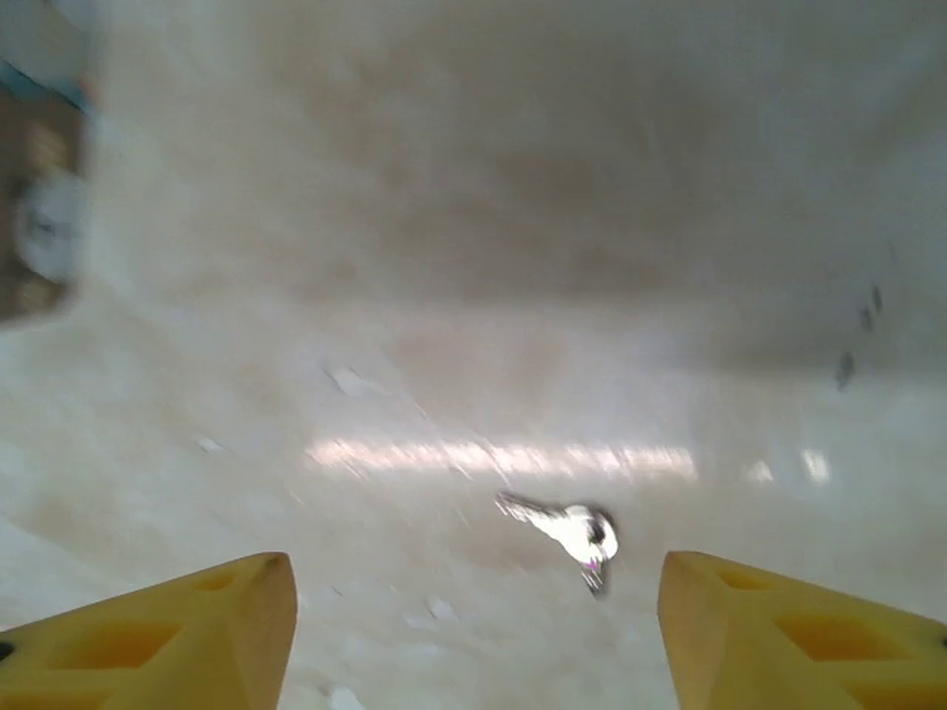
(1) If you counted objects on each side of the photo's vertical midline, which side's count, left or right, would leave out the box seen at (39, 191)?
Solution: right
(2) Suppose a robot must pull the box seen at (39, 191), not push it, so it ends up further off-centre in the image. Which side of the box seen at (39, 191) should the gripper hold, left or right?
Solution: left
